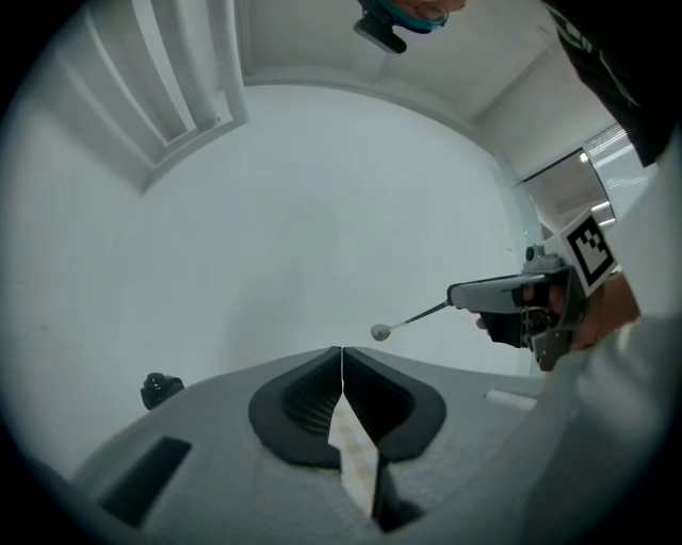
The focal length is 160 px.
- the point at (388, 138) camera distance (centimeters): 76.4
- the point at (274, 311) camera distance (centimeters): 51.6
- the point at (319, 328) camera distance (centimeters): 53.6
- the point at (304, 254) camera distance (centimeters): 56.8
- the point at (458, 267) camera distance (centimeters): 70.2
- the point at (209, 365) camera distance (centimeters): 43.0
